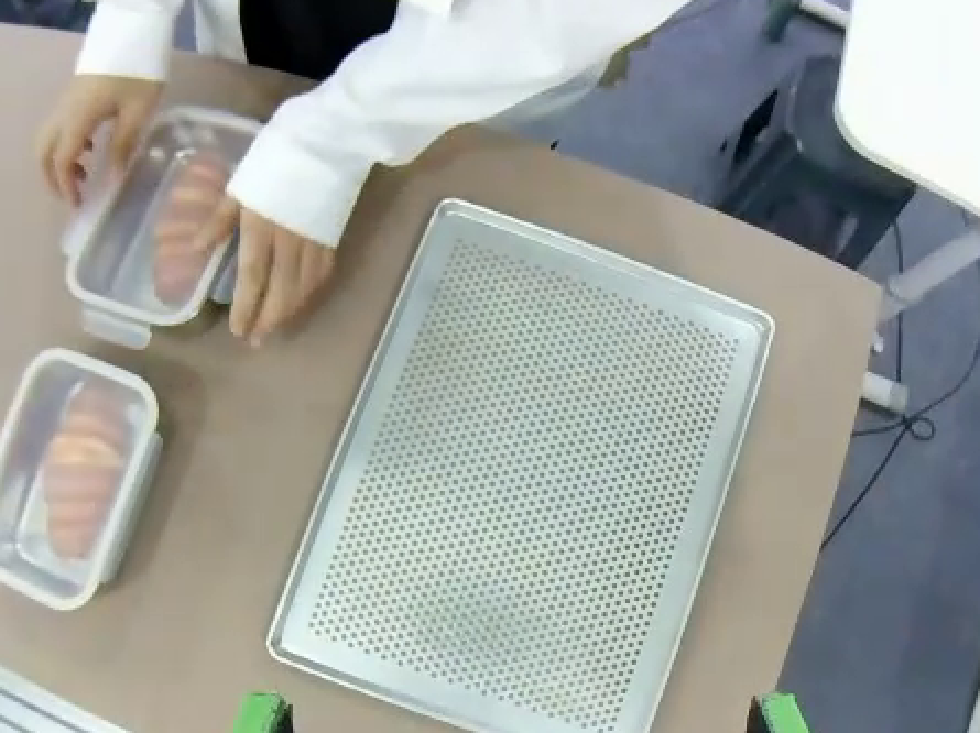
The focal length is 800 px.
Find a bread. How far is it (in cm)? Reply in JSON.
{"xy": [199, 186], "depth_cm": 61.7}
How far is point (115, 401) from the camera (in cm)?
61.5
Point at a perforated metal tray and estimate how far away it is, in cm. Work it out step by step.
Pixel: (498, 571)
Edge pixels: (445, 721), (608, 253)
Span in pixels = sqrt((608 - 445)^2 + (721 - 253)^2) = 496 px
Actual span: about 41.0 cm
Depth = focal length * actual span / span in pixels = 800 * 41.0 / 496 = 66.1 cm
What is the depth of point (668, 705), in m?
0.624
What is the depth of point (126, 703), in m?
0.594
